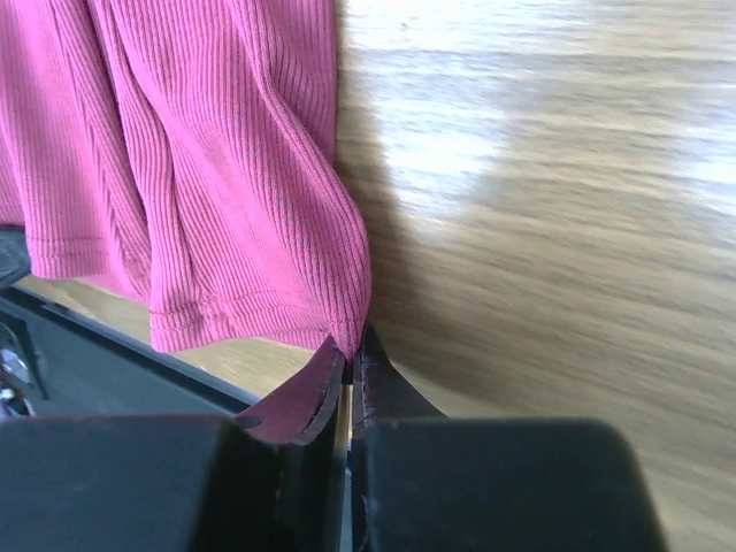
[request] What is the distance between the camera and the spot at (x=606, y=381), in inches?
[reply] Close to 4.7 in.
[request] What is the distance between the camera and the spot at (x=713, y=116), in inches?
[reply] Close to 3.3 in.
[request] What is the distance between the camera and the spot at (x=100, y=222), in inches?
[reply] Close to 6.9 in.
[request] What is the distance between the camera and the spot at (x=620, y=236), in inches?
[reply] Close to 4.0 in.
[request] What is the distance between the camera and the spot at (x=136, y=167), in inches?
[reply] Close to 5.9 in.
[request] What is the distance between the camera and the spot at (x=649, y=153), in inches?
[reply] Close to 3.6 in.
